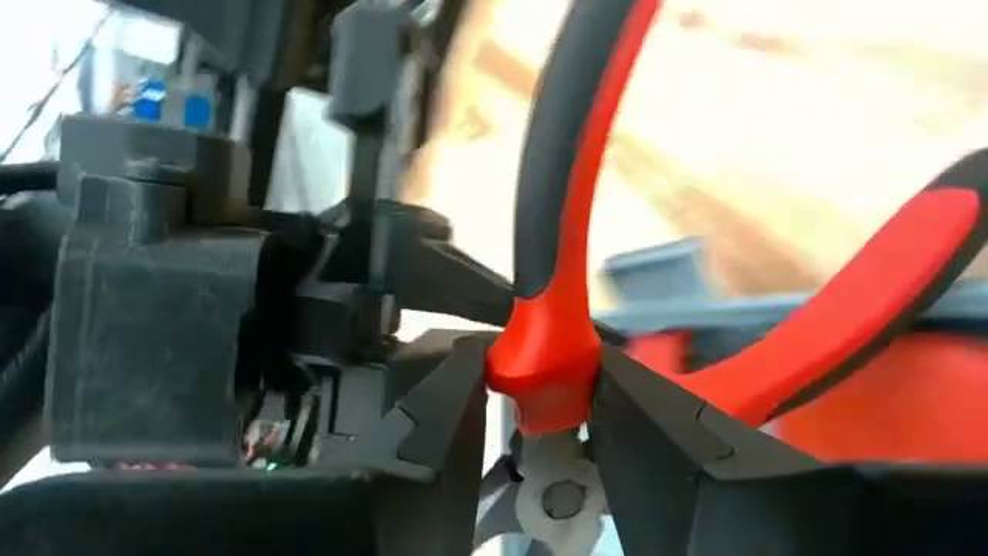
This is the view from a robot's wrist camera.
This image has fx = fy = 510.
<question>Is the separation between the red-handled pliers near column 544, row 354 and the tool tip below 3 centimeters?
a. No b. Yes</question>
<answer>b. Yes</answer>
